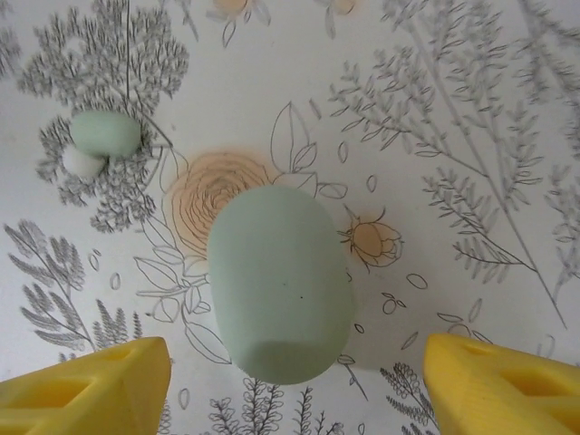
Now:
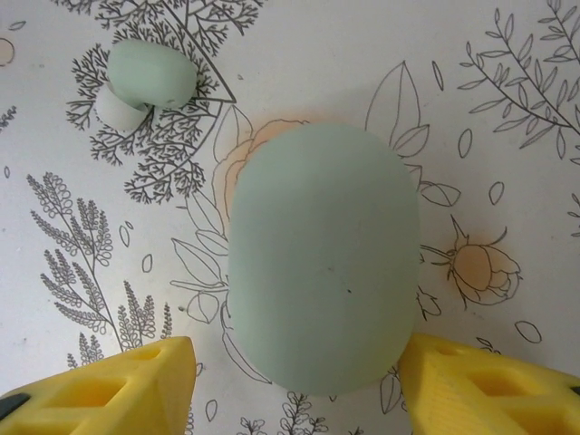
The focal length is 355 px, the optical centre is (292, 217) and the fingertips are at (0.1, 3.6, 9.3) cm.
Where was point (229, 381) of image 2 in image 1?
[196, 368]
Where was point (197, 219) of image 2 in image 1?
[153, 238]
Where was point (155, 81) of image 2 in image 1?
[109, 138]
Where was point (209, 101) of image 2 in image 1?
[152, 148]
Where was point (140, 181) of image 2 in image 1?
[103, 216]
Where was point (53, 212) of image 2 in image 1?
[29, 253]
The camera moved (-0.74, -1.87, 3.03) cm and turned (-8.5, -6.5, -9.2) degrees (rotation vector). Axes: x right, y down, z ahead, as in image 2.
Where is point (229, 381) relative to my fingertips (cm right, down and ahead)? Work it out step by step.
In image 1: (196, 368)
Lens distortion: small
Without the rotation = (196, 368) rotated by (8.5, 6.5, 9.2) degrees = (224, 294)
Disparity in y = 294 − 381 = -87 px
Pixels from centre = 294 − 217 = 77 px
Depth = (focal length × move down − pixels from centre × move ahead) ÷ disparity = (355 × (-1.87) − 77 × 3.03) ÷ (-87) = (-663.85 − 233.31) ÷ (-87) = -897.16 ÷ (-87) = 10.3 cm
Right of the camera = (x − centre x) × depth ÷ focal length = (229 − 292) × 10.3 ÷ 355 = -1.8 cm
Down from the camera = (y − centre y) × depth ÷ focal length = (381 − 217) × 10.3 ÷ 355 = 4.8 cm
Offset = (right, down, depth) − fingertips = (-1.8, 4.8, 10.3) − (0.1, 3.6, 9.3) = (-1.9, 1.2, 1.0) cm
If I closed now, would that point be between the fingertips? maybe
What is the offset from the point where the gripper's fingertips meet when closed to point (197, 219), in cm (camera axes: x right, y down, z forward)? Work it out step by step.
In image 1: (153, 238)
Lens distortion: small
Without the rotation = (153, 238) rotated by (8.5, 6.5, 9.2) degrees = (199, 167)
Disparity in y = 167 − 219 = -52 px
Pixels from centre = 167 − 217 = -50 px
Depth = (focal length × move down − pixels from centre × move ahead) ÷ disparity = (355 × (-1.87) − (-50) × 3.03) ÷ (-52) = (-663.85 − (-151.5)) ÷ (-52) = -512.35 ÷ (-52) = 9.9 cm
Right of the camera = (x − centre x) × depth ÷ focal length = (197 − 292) × 9.9 ÷ 355 = -2.6 cm
Down from the camera = (y − centre y) × depth ÷ focal length = (219 − 217) × 9.9 ÷ 355 = 0.1 cm
Offset = (right, down, depth) − fingertips = (-2.6, 0.1, 9.9) − (0.1, 3.6, 9.3) = (-2.7, -3.5, 0.6) cm
If I closed now, would that point be between the fingertips? no
